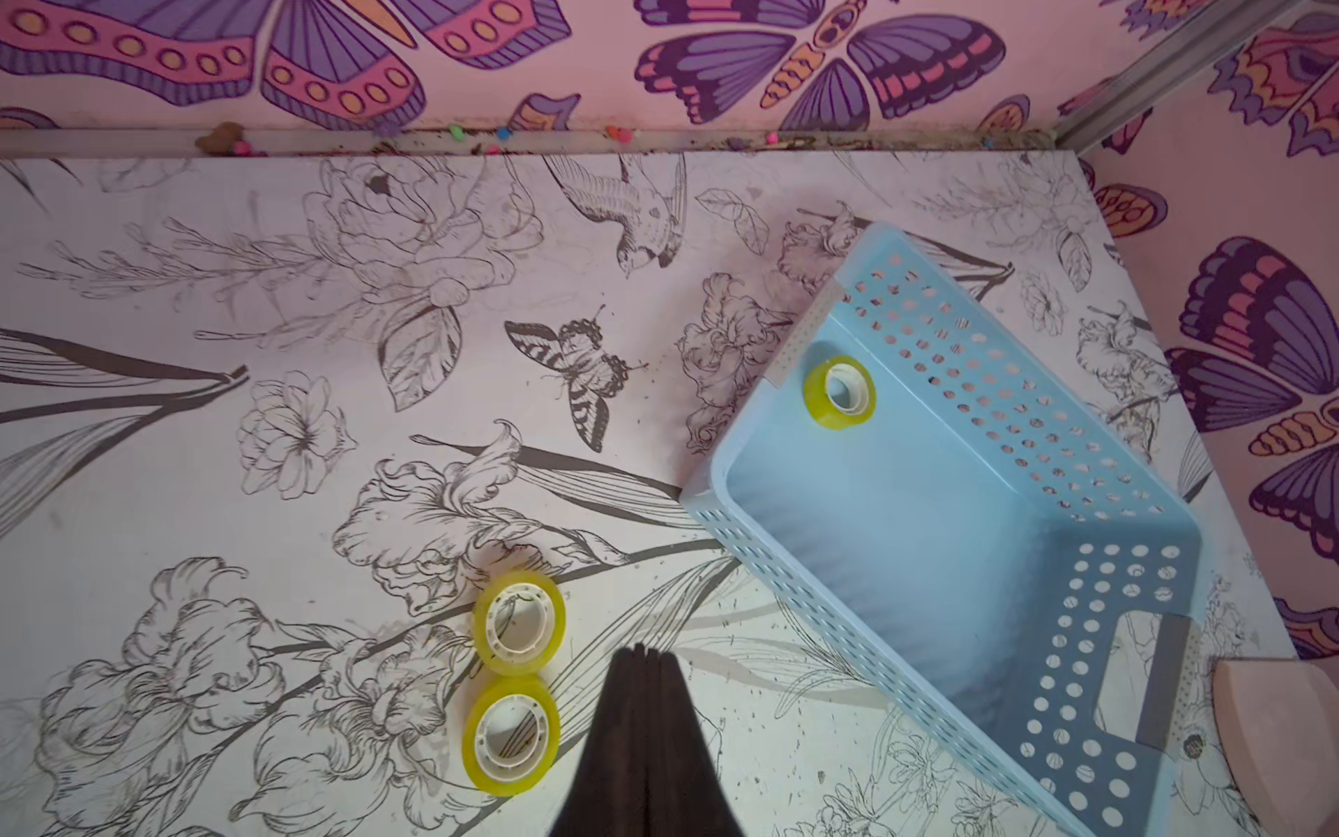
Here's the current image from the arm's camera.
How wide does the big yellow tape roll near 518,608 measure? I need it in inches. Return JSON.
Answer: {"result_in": 1.8}
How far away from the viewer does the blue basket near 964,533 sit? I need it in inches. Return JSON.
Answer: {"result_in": 13.9}
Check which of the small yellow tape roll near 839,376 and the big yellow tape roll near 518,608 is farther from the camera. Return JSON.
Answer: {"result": "small yellow tape roll"}
